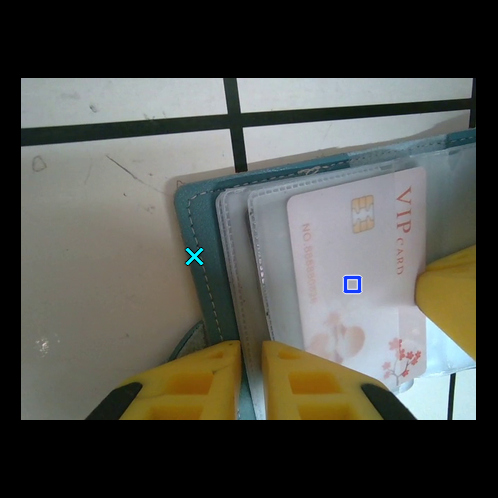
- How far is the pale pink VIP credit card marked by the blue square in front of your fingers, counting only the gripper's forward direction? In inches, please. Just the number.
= 0.5
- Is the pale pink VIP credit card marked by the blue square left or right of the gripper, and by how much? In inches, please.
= 1.4 to the right
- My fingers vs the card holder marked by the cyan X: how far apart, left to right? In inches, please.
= 0.7 to the left
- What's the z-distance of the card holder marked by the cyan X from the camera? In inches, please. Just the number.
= 3.3
